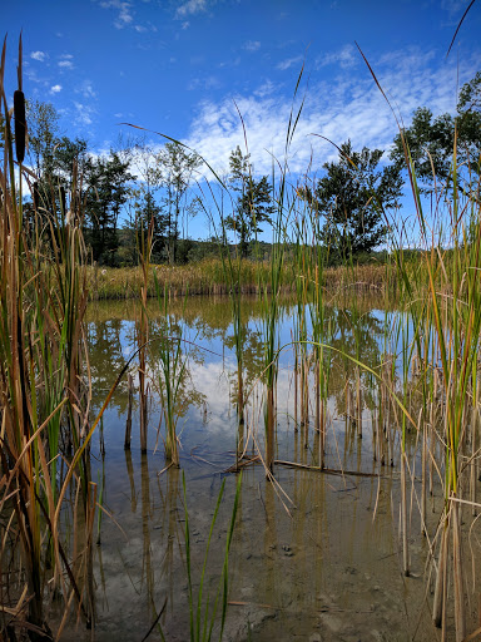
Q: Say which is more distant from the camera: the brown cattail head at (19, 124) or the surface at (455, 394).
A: the surface at (455, 394)
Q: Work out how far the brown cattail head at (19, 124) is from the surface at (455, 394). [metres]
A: roughly 1.367 metres
